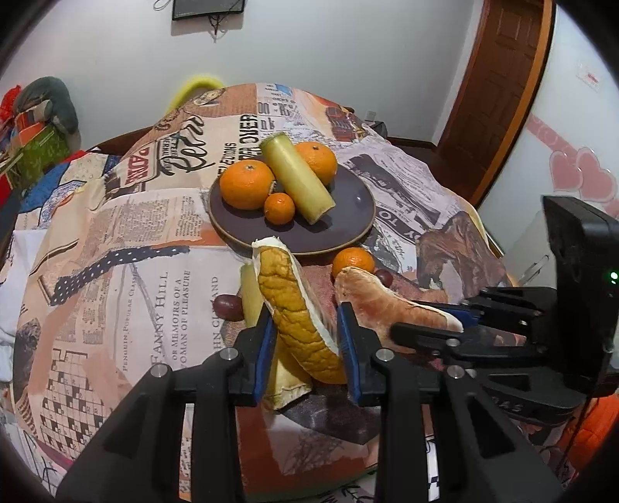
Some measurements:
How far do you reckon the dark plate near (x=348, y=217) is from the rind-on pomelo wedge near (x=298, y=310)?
7 in

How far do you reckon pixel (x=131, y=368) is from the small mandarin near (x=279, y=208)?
8 in

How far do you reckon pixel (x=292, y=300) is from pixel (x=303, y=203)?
6 in

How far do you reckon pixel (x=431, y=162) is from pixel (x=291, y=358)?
91 in

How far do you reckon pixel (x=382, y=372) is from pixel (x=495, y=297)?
6 in

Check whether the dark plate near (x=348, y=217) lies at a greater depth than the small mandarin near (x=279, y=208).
Yes

